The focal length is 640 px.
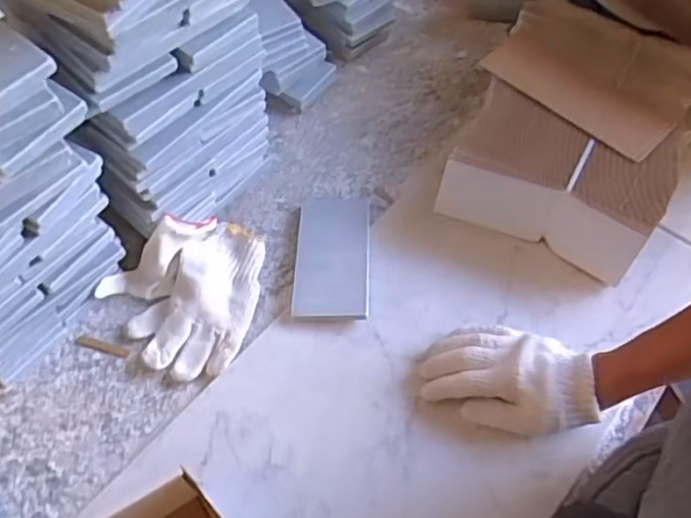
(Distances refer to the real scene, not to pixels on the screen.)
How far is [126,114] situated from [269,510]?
0.354 meters

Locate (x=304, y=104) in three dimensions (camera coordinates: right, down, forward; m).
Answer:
(-0.050, -0.189, 0.779)

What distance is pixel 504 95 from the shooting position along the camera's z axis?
687mm

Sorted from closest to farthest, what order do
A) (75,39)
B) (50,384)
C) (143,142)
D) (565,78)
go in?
(75,39) < (143,142) < (50,384) < (565,78)

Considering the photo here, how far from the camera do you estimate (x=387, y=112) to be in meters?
0.783

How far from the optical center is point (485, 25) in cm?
85.4

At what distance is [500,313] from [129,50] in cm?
41.4

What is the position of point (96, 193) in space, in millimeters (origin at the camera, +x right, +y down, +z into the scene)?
(-213, -56, 542)

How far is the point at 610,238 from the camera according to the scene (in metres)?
0.618

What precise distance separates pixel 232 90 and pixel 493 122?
0.894 ft

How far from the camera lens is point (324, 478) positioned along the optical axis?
560mm

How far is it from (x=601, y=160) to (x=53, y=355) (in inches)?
22.72

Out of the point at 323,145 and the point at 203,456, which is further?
the point at 323,145

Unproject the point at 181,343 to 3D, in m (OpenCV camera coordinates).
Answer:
(-0.160, 0.083, 0.622)

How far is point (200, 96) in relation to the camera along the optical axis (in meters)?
0.569

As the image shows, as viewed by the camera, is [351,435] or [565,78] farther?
[565,78]

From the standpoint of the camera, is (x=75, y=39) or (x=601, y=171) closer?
(x=75, y=39)

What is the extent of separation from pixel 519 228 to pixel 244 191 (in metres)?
0.304

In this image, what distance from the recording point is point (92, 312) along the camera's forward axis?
2.116 ft

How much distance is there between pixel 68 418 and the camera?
0.591 metres

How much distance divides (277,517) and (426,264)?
0.950ft

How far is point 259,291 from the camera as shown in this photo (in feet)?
2.149

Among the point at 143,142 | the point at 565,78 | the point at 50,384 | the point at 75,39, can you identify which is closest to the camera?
the point at 75,39
